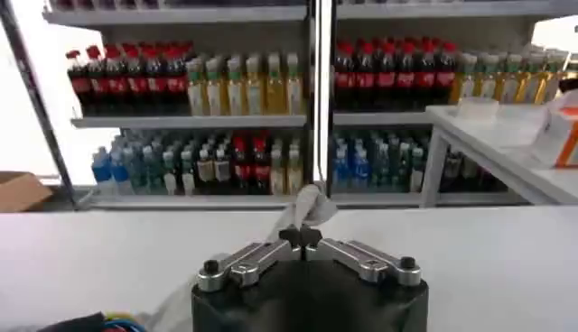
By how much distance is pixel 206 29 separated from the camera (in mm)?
1296

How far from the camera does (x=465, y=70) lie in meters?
1.03

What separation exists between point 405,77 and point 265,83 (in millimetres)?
497

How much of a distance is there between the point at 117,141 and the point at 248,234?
1.25 metres

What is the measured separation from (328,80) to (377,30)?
0.53 metres

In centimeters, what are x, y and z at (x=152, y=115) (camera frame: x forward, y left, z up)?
(110.0, 51.9, 20.9)

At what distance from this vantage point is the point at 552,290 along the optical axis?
270 millimetres

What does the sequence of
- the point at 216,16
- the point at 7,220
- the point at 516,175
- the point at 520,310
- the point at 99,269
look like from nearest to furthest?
the point at 520,310 → the point at 99,269 → the point at 7,220 → the point at 516,175 → the point at 216,16

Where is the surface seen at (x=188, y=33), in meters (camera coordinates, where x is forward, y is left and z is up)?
(1.301, 0.457, 0.603)

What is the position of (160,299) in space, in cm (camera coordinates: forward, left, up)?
(26.7, 11.9, -11.6)

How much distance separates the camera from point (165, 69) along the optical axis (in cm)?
106.3

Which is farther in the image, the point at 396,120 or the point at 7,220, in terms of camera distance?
the point at 396,120

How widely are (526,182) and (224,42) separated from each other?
1226mm

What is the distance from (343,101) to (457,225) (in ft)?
2.68

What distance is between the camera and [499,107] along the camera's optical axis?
0.88 metres

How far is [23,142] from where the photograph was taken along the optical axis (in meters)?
1.89

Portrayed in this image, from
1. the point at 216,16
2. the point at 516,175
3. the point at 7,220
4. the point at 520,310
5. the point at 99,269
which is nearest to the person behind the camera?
the point at 520,310

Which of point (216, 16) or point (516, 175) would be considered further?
point (216, 16)

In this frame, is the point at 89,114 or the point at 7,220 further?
the point at 89,114

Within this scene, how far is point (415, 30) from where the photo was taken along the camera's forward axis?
1271 mm

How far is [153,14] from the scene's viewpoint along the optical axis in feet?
3.21

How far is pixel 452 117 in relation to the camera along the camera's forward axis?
0.81 metres

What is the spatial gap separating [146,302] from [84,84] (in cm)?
111.8
